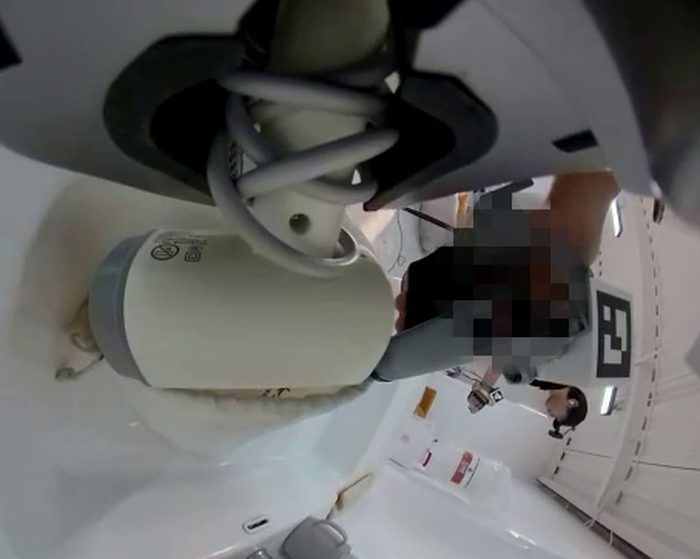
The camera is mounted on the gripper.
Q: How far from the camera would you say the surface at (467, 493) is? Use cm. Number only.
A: 94.0
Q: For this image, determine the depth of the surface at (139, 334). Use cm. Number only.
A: 6.0
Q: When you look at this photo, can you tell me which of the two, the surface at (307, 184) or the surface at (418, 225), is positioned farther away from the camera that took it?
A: surface at (418, 225)
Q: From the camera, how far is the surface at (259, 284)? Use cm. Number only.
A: 7.9
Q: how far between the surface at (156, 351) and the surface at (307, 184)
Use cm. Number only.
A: 7.9
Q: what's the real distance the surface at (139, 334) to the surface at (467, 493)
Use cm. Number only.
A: 162.9
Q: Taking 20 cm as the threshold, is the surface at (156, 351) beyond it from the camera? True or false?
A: false
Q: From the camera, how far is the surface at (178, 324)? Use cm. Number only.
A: 6.5
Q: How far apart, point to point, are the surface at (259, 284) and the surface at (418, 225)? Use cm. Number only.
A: 271.6
